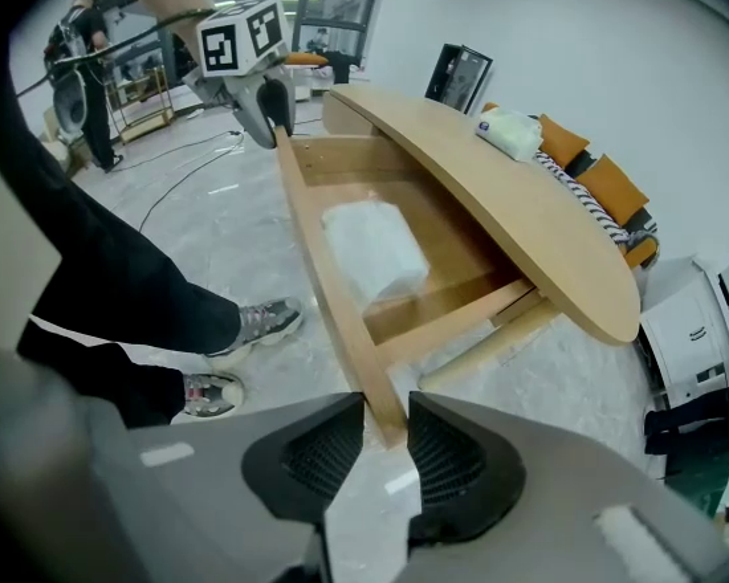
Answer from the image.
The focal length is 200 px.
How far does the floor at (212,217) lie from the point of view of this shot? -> 701 millimetres
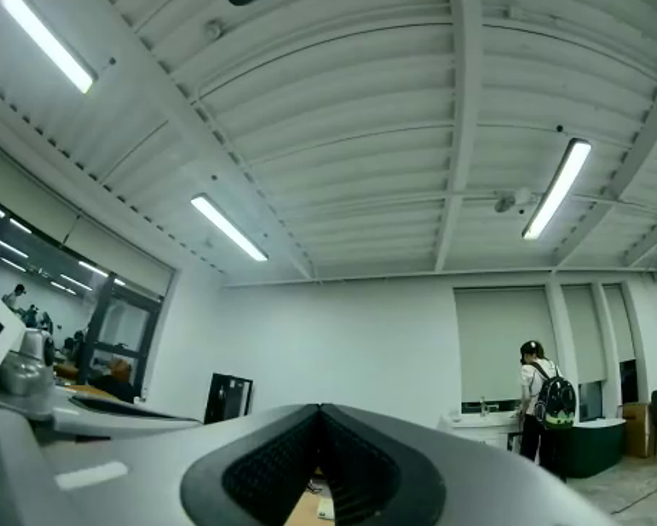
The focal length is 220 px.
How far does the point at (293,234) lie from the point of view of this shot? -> 2890 millimetres
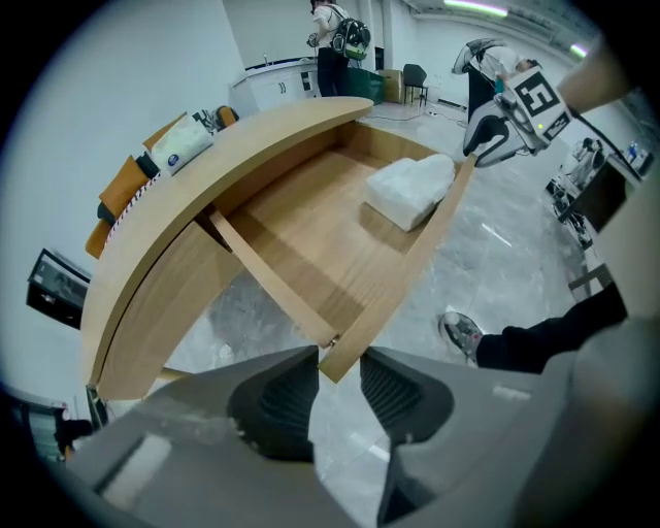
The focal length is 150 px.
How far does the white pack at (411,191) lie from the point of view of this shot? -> 174 millimetres
